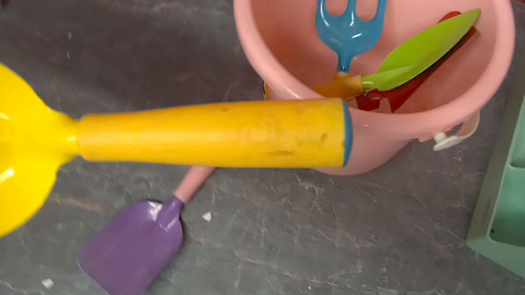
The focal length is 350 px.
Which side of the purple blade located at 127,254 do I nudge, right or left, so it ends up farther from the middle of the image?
right
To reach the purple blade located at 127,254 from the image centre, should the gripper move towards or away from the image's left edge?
towards
